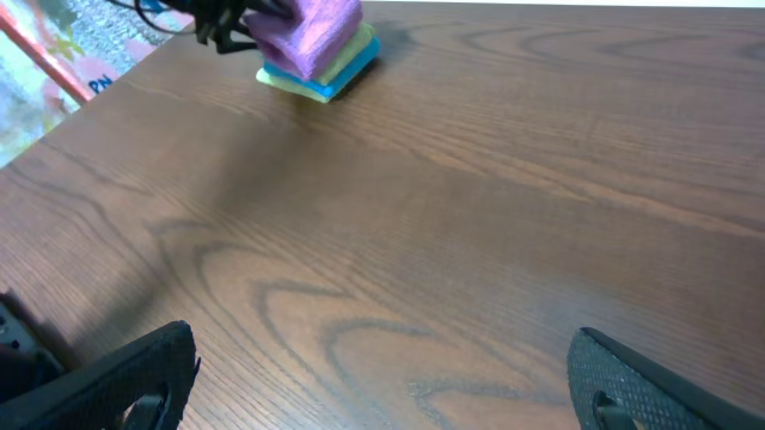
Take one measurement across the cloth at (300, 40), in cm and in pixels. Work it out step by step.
Real size: about 13.2 cm
Edge pixels: (255, 40), (348, 40)
Size in pixels = 348 - 255 = 93 px
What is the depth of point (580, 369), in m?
0.090
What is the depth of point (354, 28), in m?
0.518
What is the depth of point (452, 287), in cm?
35.1
